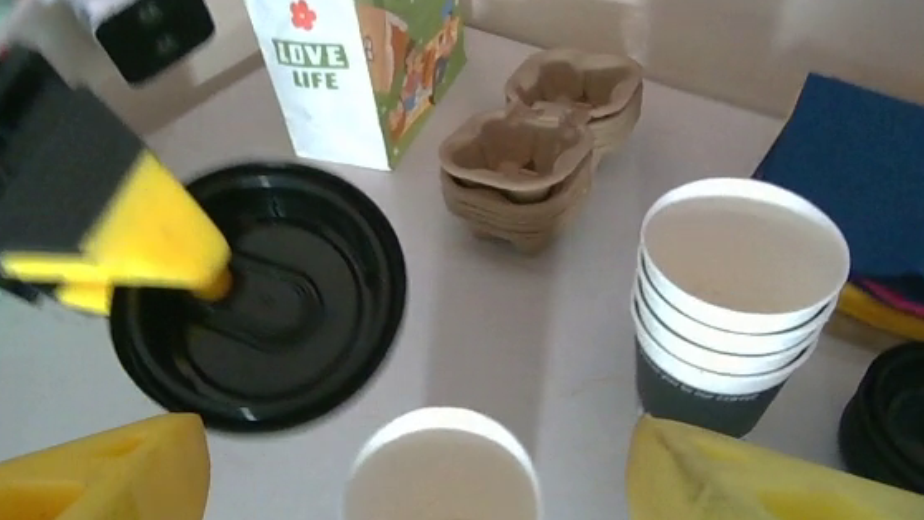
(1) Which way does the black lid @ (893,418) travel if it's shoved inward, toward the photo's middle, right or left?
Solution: left
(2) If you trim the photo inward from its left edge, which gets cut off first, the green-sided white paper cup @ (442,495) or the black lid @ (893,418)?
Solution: the green-sided white paper cup
